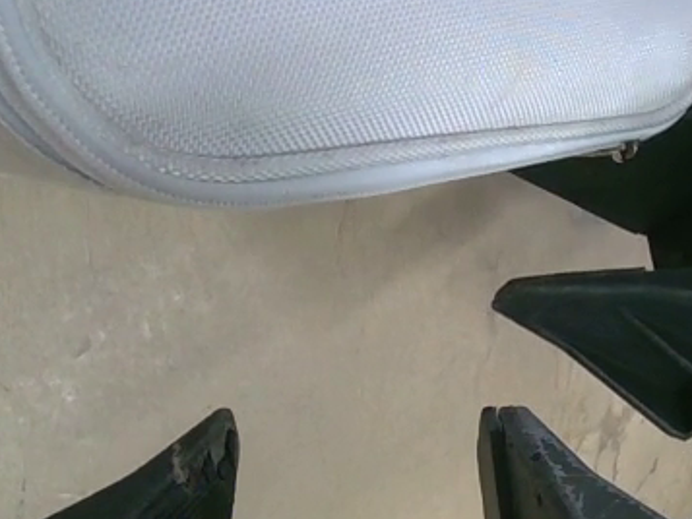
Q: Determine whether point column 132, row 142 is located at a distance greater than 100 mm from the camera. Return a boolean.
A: true
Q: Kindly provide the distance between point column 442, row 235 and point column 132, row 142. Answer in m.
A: 0.193 m
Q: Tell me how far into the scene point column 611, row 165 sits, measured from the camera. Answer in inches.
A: 11.3 in
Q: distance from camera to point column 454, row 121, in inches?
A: 7.7 in
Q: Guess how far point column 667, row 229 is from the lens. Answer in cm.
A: 30.2 cm
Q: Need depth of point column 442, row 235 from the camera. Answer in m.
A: 0.330 m
